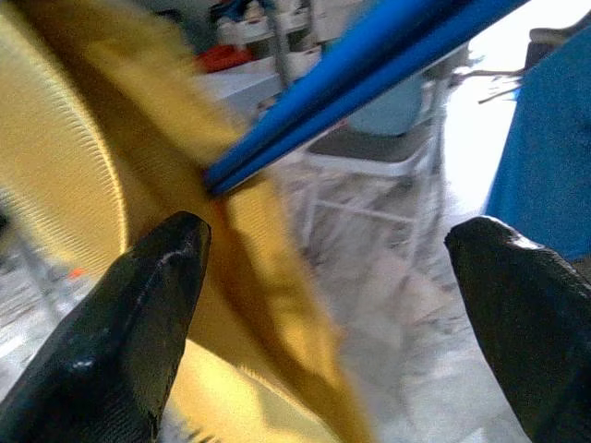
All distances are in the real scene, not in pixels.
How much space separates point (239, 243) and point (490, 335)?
76 mm

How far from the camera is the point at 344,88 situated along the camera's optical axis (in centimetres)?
7.2

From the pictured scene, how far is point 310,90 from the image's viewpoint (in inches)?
2.94

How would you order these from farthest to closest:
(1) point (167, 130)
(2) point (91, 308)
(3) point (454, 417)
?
(3) point (454, 417) > (1) point (167, 130) > (2) point (91, 308)

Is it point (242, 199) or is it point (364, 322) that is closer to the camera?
point (242, 199)

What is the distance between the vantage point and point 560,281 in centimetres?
6.5

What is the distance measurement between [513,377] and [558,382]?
0.042 feet

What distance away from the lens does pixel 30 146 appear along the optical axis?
9.4 centimetres

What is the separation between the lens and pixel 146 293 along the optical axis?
0.065m

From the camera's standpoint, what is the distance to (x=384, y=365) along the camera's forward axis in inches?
36.50

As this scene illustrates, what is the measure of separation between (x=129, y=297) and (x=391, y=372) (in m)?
0.964

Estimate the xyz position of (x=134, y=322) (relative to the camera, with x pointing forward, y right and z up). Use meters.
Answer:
(0.060, -0.026, -0.017)

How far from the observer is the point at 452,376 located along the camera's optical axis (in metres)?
0.895

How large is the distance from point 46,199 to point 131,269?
2.03 inches

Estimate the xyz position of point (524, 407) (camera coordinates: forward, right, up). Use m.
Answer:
(0.071, 0.043, -0.036)

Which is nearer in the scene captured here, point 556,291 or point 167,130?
point 556,291

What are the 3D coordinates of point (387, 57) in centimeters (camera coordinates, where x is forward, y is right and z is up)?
(6.5, 1.6, 2.8)

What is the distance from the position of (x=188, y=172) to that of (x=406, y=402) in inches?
36.50

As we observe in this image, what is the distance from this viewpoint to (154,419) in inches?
2.63

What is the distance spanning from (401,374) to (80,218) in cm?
94.7

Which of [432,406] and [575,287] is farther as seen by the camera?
[432,406]

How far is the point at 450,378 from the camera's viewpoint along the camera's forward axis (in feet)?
2.929

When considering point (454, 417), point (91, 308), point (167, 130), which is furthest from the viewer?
point (454, 417)
